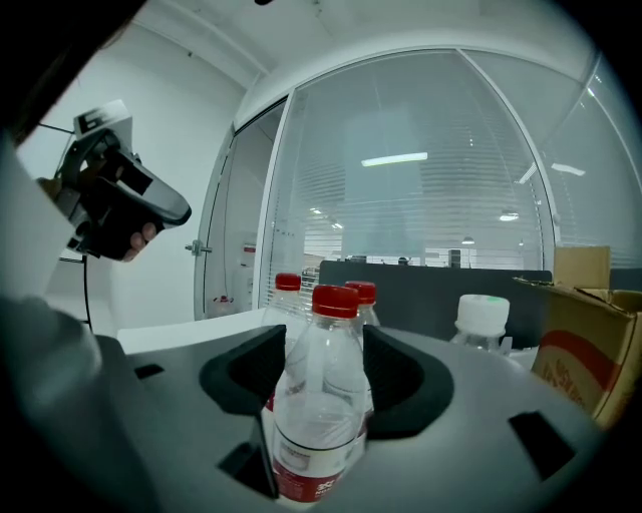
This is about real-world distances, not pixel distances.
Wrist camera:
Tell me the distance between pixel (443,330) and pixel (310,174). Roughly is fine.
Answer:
0.82 metres.
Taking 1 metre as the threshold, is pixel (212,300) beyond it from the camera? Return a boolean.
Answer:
True
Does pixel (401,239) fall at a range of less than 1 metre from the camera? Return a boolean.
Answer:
True
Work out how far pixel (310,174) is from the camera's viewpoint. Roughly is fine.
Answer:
0.71 metres.
